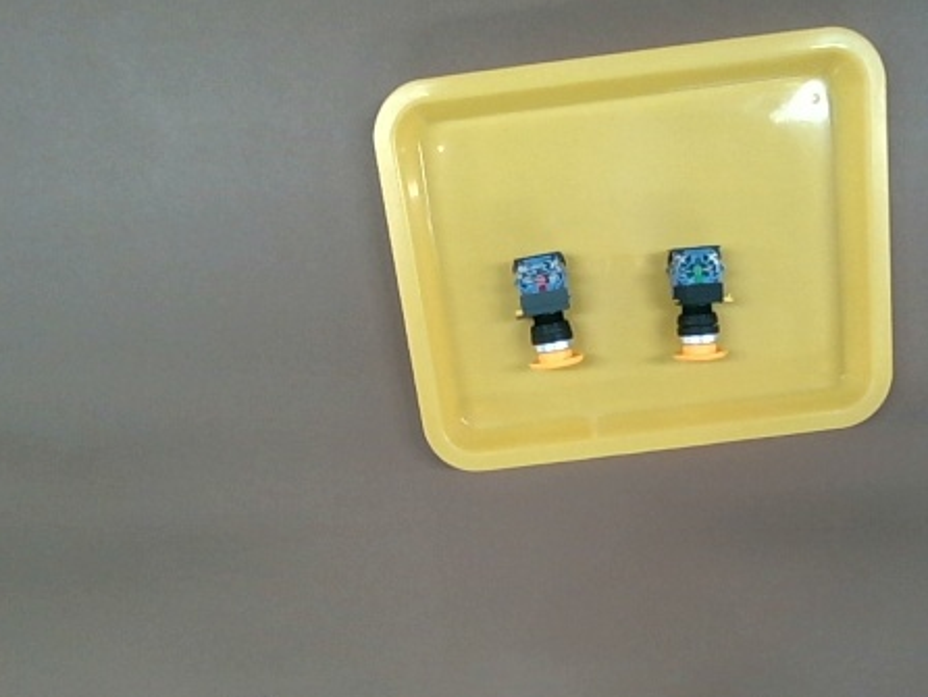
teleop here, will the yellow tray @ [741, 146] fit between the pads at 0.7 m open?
yes
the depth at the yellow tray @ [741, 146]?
54.8 cm
